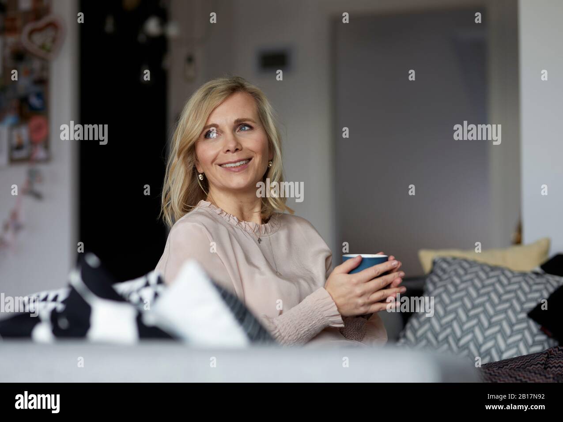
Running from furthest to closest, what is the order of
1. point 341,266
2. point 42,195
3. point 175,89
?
point 175,89 → point 42,195 → point 341,266

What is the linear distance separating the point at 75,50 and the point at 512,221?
3.55m

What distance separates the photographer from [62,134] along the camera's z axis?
4.01 metres

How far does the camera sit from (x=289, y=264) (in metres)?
1.55

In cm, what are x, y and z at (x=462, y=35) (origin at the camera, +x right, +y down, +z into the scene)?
(176, -170, 618)

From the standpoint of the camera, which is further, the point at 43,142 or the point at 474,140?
the point at 474,140

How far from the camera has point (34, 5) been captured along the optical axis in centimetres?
405

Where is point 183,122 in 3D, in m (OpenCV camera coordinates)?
(-0.24, -0.22, 1.54)

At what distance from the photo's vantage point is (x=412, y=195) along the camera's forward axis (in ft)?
20.2

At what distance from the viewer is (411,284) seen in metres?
2.48

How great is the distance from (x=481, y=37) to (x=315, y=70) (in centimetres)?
183

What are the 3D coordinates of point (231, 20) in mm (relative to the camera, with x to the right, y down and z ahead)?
(-472, -1784, 5948)

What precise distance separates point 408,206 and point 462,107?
107 centimetres

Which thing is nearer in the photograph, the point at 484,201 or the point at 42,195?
the point at 42,195

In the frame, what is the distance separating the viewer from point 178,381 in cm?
64

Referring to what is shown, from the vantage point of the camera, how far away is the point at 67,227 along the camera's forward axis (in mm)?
4016

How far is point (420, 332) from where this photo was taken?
2.24 meters

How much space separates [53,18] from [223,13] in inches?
87.6

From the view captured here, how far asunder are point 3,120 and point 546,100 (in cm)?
325

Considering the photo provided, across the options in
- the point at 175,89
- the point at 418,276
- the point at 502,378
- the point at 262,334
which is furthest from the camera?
the point at 175,89

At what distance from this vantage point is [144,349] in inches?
26.1

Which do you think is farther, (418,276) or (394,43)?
(394,43)

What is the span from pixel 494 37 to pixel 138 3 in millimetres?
2897
